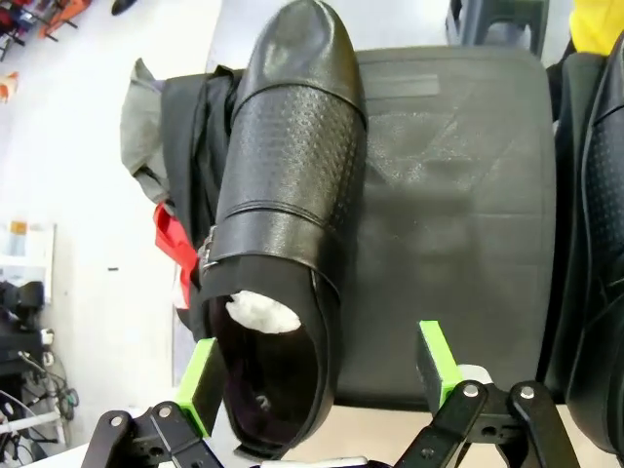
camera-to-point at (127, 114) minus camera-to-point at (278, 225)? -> My estimate is 0.454 meters.
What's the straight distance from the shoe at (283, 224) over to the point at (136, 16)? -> I get 2.499 meters.
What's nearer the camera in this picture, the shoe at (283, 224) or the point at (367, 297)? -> That would be the shoe at (283, 224).
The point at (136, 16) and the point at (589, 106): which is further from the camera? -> The point at (136, 16) sits farther back.
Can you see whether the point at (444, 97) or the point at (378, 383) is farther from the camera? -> The farther one is the point at (378, 383).
